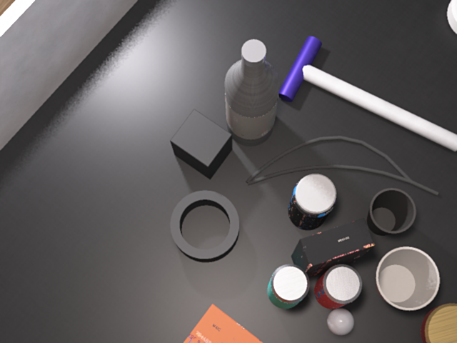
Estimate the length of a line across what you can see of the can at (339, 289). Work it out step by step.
Physical size ~ 5.1 cm
Edges: (324, 273), (351, 301)
Apparent size = sqrt((351 - 324)**2 + (301 - 273)**2) = 39 px
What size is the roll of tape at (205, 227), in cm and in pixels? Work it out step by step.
Physical size ~ 10.7 cm
Edges: (189, 194), (221, 258)
Apparent size = sqrt((221 - 189)**2 + (258 - 194)**2) = 72 px
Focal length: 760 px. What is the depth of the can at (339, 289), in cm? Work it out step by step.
Distance = focal length * physical size / apparent size = 760 * 5.1 / 39 = 99.4 cm
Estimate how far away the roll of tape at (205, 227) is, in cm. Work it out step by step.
Distance = focal length * physical size / apparent size = 760 * 10.7 / 72 = 112.9 cm
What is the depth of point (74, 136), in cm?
122.4
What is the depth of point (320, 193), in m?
1.05
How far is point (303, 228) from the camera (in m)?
1.16
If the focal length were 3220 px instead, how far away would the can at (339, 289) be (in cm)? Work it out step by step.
Distance = focal length * physical size / apparent size = 3220 * 5.1 / 39 = 421.1 cm
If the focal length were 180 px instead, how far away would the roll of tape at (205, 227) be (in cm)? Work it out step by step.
Distance = focal length * physical size / apparent size = 180 * 10.7 / 72 = 26.7 cm
